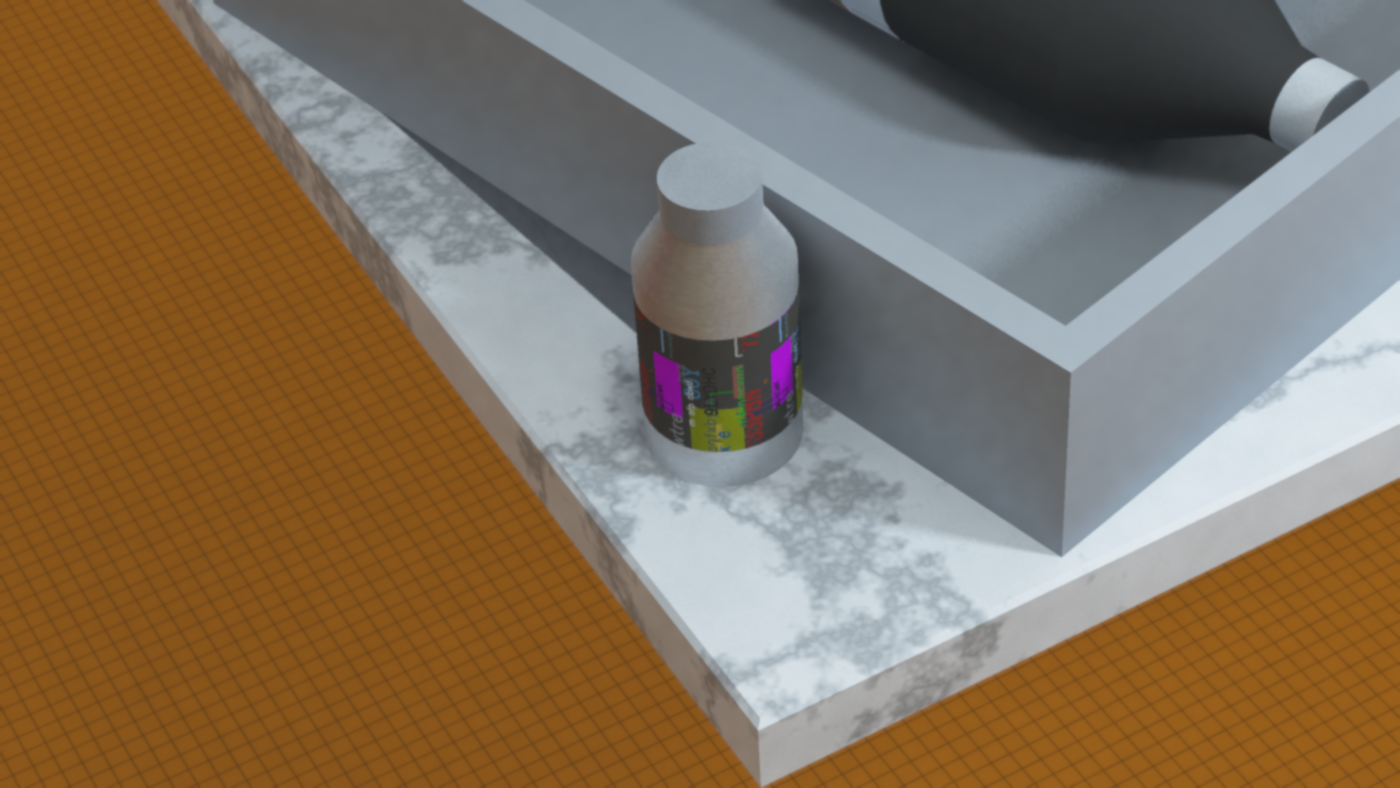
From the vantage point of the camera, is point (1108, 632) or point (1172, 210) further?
point (1108, 632)

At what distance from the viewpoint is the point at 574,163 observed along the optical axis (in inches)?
39.81

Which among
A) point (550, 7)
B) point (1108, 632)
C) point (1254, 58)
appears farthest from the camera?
point (1108, 632)

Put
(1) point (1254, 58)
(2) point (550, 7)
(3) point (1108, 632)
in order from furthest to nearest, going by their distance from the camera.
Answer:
1. (3) point (1108, 632)
2. (2) point (550, 7)
3. (1) point (1254, 58)

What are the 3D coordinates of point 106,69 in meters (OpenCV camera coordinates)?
(-0.463, -0.253, 2.466)

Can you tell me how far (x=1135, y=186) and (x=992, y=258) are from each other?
5.9 cm

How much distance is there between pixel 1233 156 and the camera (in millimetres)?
1047

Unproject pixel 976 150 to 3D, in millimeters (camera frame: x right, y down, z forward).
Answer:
(92, -81, 1056)

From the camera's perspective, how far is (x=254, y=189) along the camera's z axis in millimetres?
2354

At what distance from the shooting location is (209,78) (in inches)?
96.55

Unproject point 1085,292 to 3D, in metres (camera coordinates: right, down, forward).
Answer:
(0.122, -0.032, 1.003)

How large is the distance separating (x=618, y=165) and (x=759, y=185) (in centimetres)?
10.6

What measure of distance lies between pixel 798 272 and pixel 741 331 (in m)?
0.046

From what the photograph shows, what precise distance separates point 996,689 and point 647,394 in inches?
41.86

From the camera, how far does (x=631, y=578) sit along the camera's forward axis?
3.074 feet

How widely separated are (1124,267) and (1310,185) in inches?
3.84

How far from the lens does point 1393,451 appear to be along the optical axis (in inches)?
38.16

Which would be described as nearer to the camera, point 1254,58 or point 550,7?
point 1254,58

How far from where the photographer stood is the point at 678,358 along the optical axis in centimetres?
91.9

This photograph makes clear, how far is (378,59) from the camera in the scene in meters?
1.070

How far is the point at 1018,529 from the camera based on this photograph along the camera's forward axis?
93.4 centimetres

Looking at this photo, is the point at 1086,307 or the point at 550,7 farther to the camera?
the point at 550,7

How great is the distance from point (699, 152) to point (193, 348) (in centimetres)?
137.2
